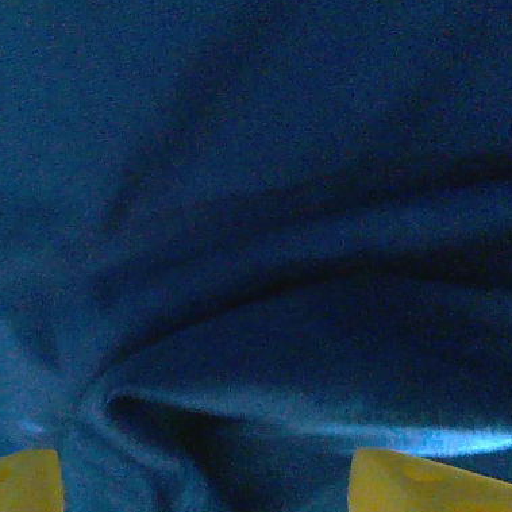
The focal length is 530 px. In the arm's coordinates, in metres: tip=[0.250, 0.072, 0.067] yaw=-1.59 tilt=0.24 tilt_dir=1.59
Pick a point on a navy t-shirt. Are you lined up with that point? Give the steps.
Navy t-shirt: pixel (204, 222)
Spot straight below the gripper: (251, 320)
Error right in the image ≈ -0.012 m
Error up in the image ≈ 0.028 m
Image right, in the arm's axes = (cos(yaw), sin(yaw)) = (cos(-1.59), sin(-1.59)) = (-0.019, -1.000)
Image up, in the arm's axes = (-sin(yaw), cos(yaw)) = (1.000, -0.019)
Move = error right × image right + error up × image up = -0.012 × (-0.019, -1.000) + 0.028 × (1.000, -0.019) = (0.028, 0.011) m
New position = tip + move = (0.250, 0.072) + (0.028, 0.011) = (0.278, 0.083) m
Distance to move = √(0.028² + 0.011²) = 0.030 m
Lined up (within 0.02 m)? 0.030 ≥ 0.02, so no
